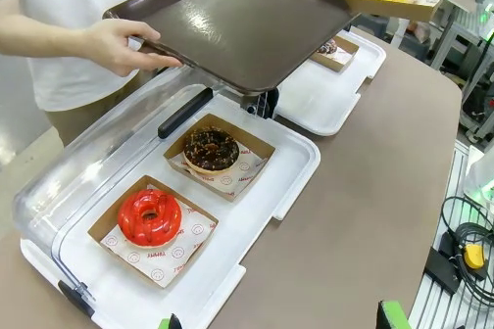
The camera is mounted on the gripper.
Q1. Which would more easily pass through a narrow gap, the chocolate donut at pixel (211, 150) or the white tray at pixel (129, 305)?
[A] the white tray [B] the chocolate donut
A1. B

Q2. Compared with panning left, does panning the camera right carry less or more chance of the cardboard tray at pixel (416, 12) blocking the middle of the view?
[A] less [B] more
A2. B

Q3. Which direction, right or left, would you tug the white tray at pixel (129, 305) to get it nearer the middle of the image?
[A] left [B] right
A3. B

